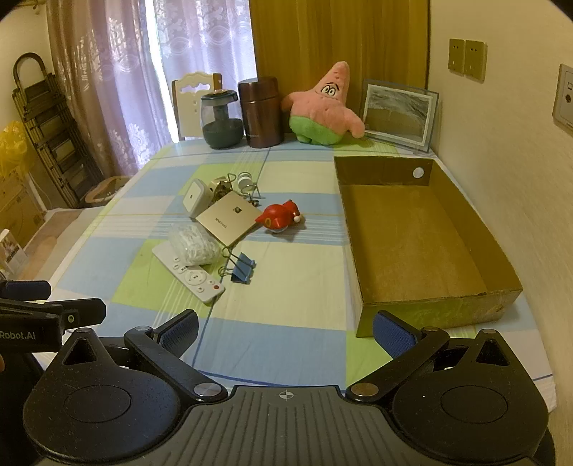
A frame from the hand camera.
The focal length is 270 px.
The width of the red toy fish at x=275, y=217 is 5cm.
